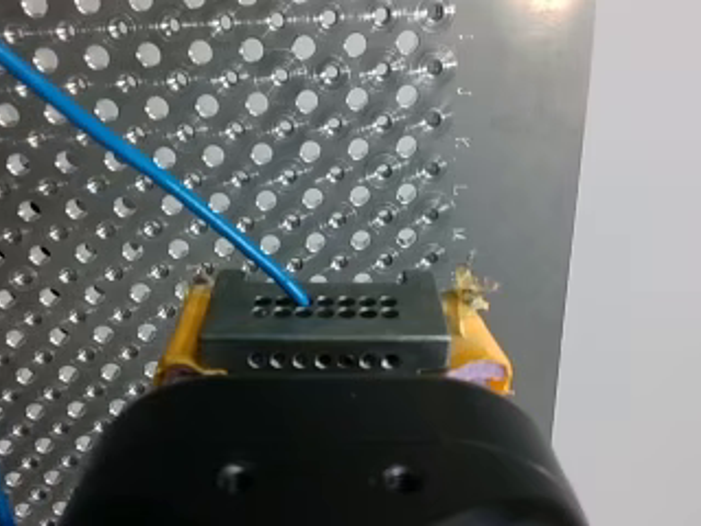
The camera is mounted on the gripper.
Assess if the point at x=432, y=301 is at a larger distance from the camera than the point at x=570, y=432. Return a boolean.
false

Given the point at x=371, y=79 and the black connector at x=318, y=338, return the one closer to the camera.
the black connector at x=318, y=338

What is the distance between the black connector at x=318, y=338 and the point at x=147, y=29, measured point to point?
about 7.3 in

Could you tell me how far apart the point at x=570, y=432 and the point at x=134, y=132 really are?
about 10.3 in

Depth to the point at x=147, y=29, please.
about 9.9 in

